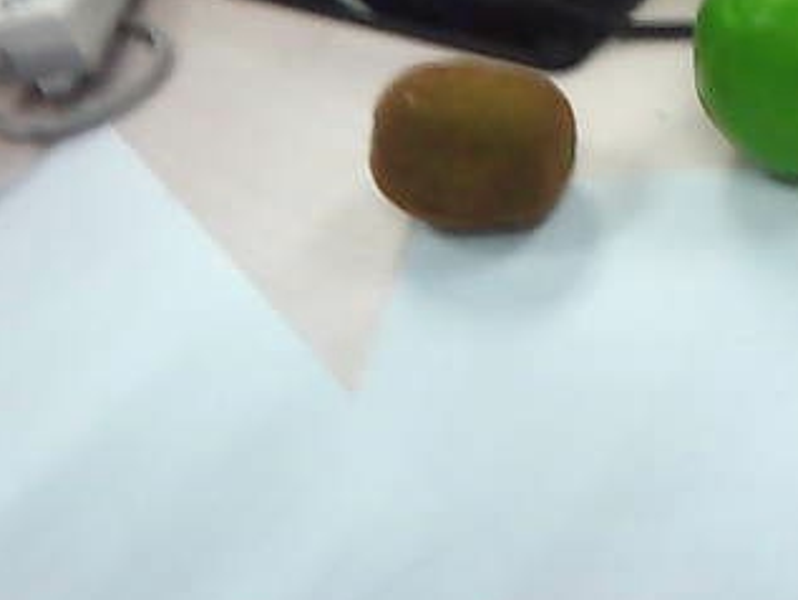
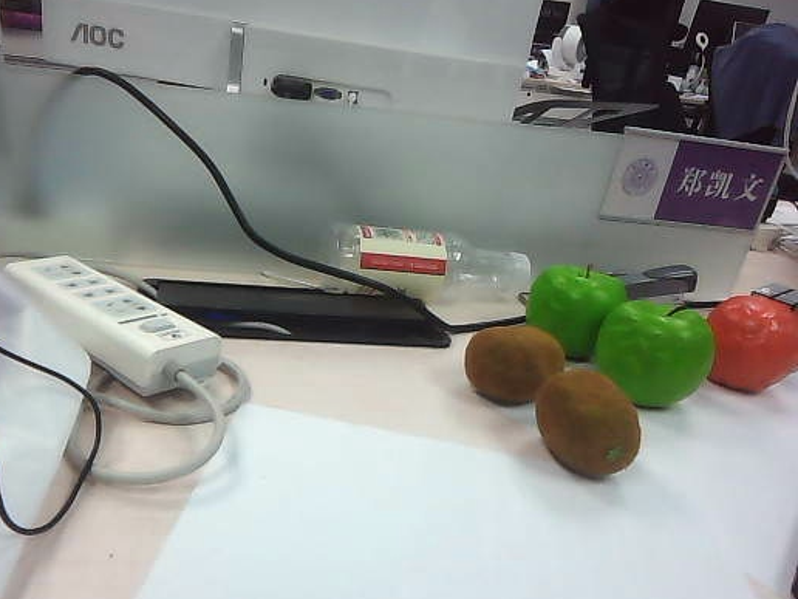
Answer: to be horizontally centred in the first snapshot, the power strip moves right.
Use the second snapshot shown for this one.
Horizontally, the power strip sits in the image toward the left.
